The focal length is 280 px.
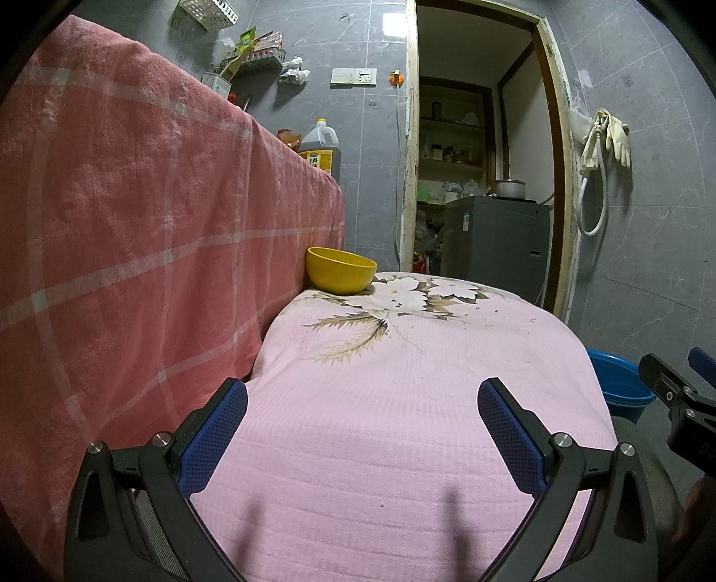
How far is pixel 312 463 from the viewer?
0.456 ft

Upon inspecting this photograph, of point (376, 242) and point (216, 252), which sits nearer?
point (216, 252)

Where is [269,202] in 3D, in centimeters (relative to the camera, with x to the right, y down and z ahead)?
(-10.9, -12.1, 30.6)

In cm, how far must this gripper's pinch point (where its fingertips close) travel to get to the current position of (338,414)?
6.7

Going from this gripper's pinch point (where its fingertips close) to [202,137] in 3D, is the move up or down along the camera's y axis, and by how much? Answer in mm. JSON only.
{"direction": "up", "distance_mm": 160}

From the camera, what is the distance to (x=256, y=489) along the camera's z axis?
12.0cm

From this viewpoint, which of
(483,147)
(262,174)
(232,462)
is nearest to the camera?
(232,462)

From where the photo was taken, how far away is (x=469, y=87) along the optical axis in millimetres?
1708

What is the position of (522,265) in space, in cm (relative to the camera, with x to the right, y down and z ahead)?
(84.7, -19.0, 124.6)

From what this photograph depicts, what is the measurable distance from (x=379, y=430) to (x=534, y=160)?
1.858m

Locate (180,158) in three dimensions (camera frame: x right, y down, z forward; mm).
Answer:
(-124, -99, 141)

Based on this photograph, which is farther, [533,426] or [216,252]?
[216,252]

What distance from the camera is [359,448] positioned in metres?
0.150

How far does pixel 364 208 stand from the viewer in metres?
0.905

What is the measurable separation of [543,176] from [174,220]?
68.96 inches

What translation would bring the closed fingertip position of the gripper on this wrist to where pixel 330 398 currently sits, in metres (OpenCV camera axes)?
(-0.022, 0.038, 0.069)

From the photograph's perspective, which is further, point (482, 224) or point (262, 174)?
point (482, 224)

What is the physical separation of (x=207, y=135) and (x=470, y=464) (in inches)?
11.57

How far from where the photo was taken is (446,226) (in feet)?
5.298

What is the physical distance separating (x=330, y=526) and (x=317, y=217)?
0.531 m

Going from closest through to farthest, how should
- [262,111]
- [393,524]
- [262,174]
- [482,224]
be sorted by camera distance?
[393,524] < [262,174] < [262,111] < [482,224]

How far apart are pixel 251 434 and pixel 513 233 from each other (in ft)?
4.679

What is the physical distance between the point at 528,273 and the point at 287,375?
1.415 meters

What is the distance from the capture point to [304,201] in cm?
44.6

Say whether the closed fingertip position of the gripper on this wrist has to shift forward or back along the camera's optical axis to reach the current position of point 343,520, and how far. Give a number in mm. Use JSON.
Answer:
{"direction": "back", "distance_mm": 23}

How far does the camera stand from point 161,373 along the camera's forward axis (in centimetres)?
17.0

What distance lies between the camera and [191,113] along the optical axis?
13.5 cm
